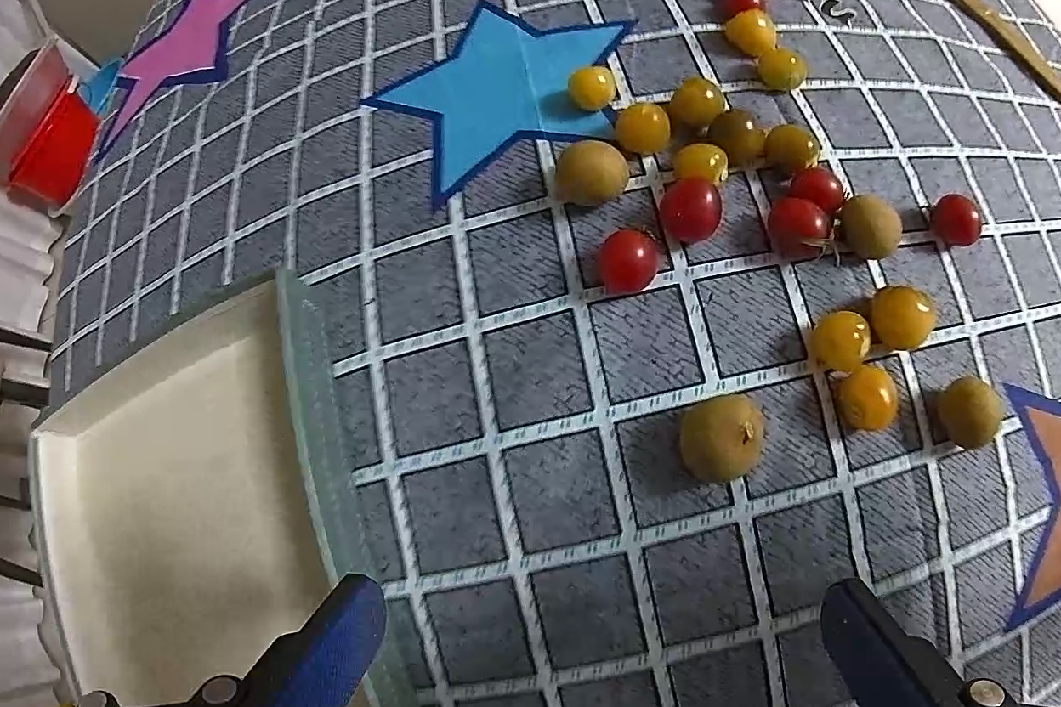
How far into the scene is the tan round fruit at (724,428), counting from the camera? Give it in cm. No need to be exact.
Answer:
Somewhere near 15 cm.
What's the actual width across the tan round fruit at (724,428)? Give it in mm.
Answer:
Probably around 26 mm.
